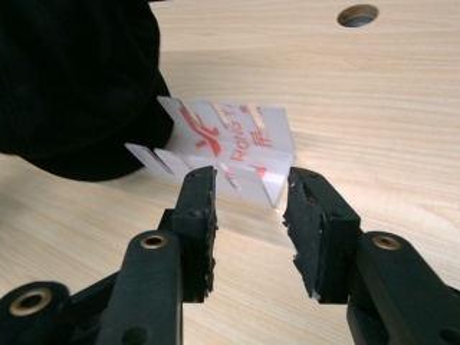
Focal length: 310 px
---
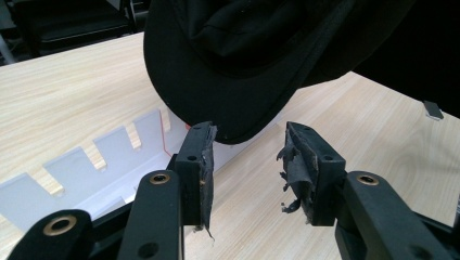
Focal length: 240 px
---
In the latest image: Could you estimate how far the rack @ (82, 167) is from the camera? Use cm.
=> About 20.4 cm
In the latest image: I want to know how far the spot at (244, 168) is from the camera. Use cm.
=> About 28.1 cm
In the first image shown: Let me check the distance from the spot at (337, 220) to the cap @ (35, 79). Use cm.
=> About 22.4 cm
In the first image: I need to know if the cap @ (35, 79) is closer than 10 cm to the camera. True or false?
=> False
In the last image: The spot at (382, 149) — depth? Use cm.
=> About 32.9 cm
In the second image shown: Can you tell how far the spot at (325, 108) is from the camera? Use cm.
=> About 38.3 cm
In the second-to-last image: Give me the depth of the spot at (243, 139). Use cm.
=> About 33.4 cm
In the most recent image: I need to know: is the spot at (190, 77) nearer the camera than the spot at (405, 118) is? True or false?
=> True
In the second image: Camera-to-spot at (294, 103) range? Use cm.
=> About 38.6 cm
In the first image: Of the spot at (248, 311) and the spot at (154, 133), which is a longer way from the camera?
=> The spot at (154, 133)
